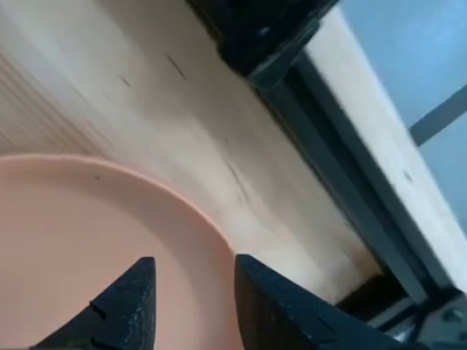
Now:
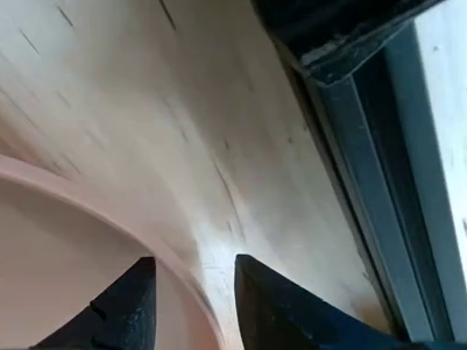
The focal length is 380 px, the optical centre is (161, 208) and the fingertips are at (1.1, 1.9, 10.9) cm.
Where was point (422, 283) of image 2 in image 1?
[387, 228]
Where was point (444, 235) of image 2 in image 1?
[384, 186]
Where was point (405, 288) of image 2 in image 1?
[378, 235]
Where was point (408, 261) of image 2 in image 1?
[369, 209]
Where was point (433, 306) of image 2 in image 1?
[406, 251]
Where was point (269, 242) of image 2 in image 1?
[268, 206]
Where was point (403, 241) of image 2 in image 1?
[359, 193]
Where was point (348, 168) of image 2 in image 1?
[303, 143]
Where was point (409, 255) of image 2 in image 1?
[367, 204]
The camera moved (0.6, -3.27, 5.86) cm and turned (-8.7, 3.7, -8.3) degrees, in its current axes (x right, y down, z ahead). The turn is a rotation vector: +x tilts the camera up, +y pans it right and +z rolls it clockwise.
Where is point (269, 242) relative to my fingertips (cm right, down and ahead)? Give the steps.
Same point in image 1: (268, 206)
Lens distortion: small
With the camera's turn undone = (268, 206) rotated by (8.7, -3.7, 8.3) degrees = (246, 162)
Parallax in y = 162 - 242 = -80 px
Pixels from centre = 162 - 208 = -46 px
Depth = (focal length × move down - pixels from centre × move ahead) / parallax = (380 × (-3.27) - (-46) × 5.86) / (-80) = (-1242.6 - (-269.56)) / (-80) = -973.04 / (-80) = 12.2 cm
Right of the camera = (x - centre x) × depth / focal length = (269 - 161) × 12.2 / 380 = 3.5 cm
Down from the camera = (y - centre y) × depth / focal length = (242 - 208) × 12.2 / 380 = 1.1 cm
From the fingertips = (right, down, depth) - fingertips = (3.5, 1.1, 12.2) - (1.1, 1.9, 10.9) = (2.4, -0.8, 1.3) cm
Between the fingers? maybe
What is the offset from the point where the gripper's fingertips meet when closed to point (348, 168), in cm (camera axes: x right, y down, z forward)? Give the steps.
Same point in image 1: (303, 143)
Lens distortion: small
With the camera's turn undone = (303, 143) rotated by (8.7, -3.7, 8.3) degrees = (292, 104)
Parallax in y = 104 - 168 = -64 px
Pixels from centre = 104 - 208 = -104 px
Depth = (focal length × move down - pixels from centre × move ahead) / parallax = (380 × (-3.27) - (-104) × 5.86) / (-64) = (-1242.6 - (-609.44)) / (-64) = -633.16 / (-64) = 9.9 cm
Right of the camera = (x - centre x) × depth / focal length = (348 - 161) × 9.9 / 380 = 4.9 cm
Down from the camera = (y - centre y) × depth / focal length = (168 - 208) × 9.9 / 380 = -1.0 cm
From the fingertips = (right, down, depth) - fingertips = (4.9, -1.0, 9.9) - (1.1, 1.9, 10.9) = (3.8, -2.9, -1.0) cm
Between the fingers? no
